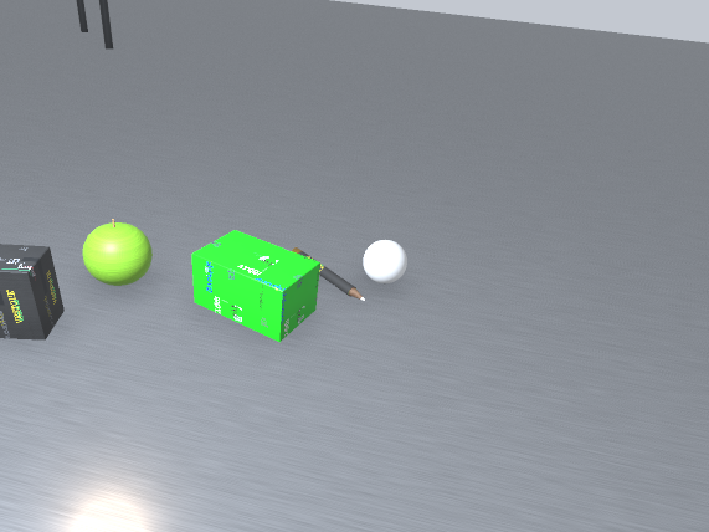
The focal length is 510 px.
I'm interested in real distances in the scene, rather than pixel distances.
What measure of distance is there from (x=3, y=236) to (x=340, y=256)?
18.06 inches

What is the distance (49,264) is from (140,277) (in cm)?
11.1

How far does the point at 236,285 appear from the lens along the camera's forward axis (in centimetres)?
54.2

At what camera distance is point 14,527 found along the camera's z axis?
33.6 centimetres

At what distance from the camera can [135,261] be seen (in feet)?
1.876

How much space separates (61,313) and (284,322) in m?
0.246

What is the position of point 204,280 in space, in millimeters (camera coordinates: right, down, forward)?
(-169, 16, 564)

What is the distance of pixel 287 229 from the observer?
779 millimetres

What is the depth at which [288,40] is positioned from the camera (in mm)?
2417

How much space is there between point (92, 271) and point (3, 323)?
0.108 metres

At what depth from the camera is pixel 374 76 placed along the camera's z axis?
1.880 m

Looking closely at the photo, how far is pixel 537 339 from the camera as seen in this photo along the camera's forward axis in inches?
24.14

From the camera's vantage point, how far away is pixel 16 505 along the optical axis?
34.9 centimetres

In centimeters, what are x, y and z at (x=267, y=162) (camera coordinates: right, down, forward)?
(-17.4, -20.4, 101.7)

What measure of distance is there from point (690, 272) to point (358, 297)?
20.96 inches

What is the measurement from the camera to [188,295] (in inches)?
23.64

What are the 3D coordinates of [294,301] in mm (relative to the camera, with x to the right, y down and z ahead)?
(-65, 38, 547)
